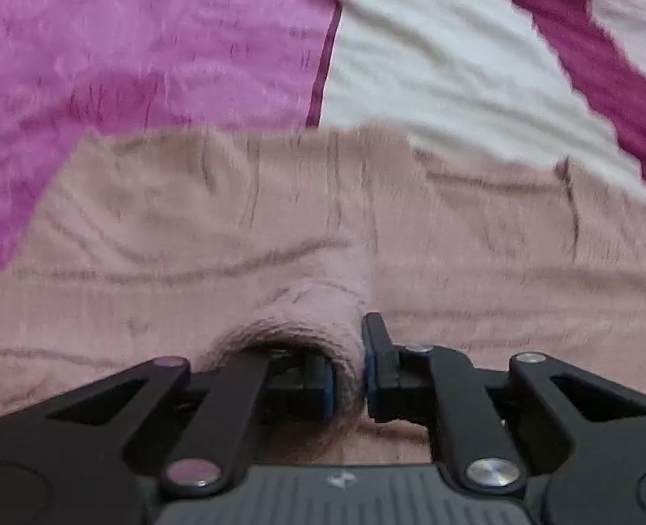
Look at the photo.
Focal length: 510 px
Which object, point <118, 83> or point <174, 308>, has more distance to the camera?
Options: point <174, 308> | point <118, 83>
point <118, 83>

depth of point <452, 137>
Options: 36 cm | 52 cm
36 cm

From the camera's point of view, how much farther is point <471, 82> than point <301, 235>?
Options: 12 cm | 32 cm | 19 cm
19 cm

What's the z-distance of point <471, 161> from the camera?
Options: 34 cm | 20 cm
34 cm

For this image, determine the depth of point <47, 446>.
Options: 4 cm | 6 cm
6 cm

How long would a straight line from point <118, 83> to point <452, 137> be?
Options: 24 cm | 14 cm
24 cm

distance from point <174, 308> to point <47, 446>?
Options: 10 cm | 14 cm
14 cm

